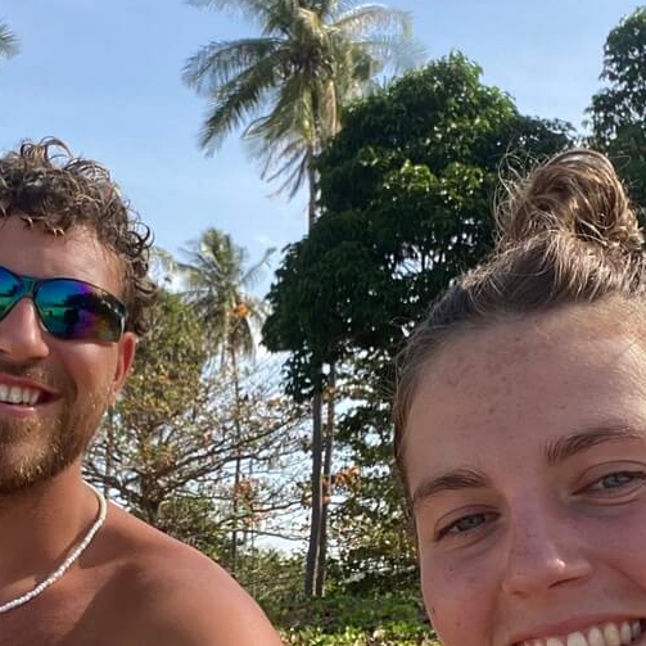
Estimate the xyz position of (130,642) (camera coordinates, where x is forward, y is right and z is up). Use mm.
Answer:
(2166, -409, -680)

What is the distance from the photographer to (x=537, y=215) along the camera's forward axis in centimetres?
187

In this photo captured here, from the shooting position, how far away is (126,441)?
1652 centimetres

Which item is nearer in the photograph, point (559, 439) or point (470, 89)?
point (559, 439)

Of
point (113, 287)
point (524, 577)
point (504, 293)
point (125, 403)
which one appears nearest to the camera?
point (524, 577)

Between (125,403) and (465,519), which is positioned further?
(125,403)

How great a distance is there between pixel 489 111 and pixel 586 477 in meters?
18.0

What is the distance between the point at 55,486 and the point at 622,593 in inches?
58.4

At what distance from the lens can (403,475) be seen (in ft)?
5.80

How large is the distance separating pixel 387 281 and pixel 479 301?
614 inches

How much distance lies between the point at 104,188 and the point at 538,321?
1542 millimetres

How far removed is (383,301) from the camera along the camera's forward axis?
1709cm

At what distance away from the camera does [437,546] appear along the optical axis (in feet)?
5.04

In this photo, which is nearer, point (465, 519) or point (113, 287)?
point (465, 519)

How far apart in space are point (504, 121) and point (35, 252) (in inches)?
670

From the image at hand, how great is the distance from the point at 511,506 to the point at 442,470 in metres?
0.13

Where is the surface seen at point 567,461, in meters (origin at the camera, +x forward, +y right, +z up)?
(1.39, 0.32, -0.18)

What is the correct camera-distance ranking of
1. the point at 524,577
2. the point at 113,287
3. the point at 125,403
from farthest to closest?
the point at 125,403, the point at 113,287, the point at 524,577

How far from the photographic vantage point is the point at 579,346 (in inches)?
58.7

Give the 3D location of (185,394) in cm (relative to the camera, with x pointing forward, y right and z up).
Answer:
(1684, -226, -118)

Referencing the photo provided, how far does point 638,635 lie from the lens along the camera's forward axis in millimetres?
1343

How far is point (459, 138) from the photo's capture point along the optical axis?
18.2 meters

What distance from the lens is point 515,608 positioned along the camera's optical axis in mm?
1418
